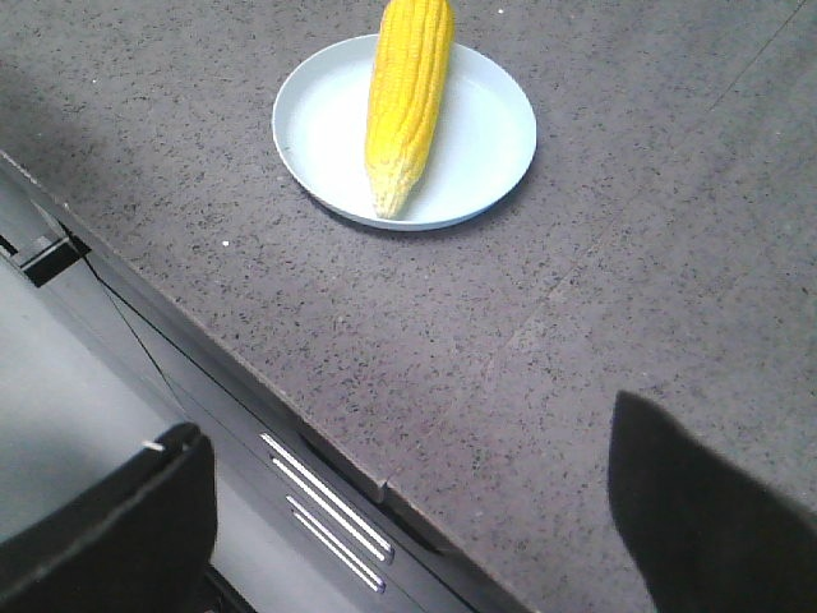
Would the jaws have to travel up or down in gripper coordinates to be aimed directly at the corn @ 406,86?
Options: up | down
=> up
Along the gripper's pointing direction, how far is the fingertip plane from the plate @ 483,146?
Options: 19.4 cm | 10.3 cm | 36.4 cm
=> 36.4 cm
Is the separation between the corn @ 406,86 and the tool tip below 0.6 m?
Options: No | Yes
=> Yes
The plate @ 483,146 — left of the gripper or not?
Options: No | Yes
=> No
